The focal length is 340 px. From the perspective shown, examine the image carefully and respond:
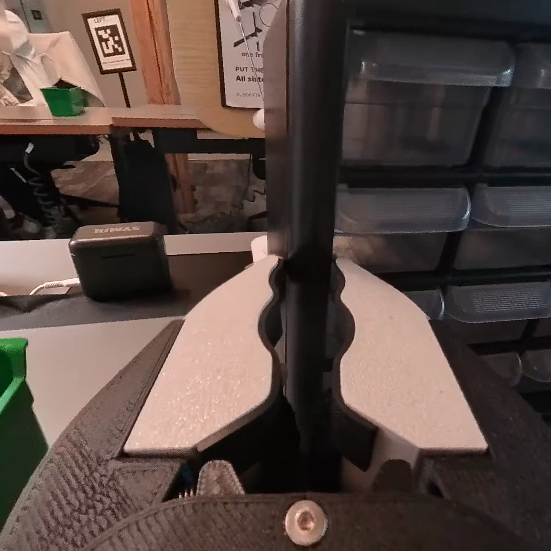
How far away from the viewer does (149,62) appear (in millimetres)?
2203

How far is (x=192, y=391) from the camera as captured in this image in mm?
76

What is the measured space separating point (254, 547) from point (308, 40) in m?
0.109

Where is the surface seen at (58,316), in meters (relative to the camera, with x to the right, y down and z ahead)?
(-0.186, 0.036, 0.323)

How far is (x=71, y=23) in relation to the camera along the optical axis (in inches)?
192.48

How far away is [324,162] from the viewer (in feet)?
0.352

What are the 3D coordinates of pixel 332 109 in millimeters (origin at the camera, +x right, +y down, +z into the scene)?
(17, -48, 100)

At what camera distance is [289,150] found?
109 mm

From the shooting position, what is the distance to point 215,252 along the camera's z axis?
438mm

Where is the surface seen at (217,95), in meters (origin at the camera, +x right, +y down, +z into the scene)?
(-0.044, -0.148, 0.295)

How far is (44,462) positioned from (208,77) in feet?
0.982

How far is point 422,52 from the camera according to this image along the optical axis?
0.312 ft

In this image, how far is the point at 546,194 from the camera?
12.7 cm

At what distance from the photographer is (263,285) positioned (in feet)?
0.355
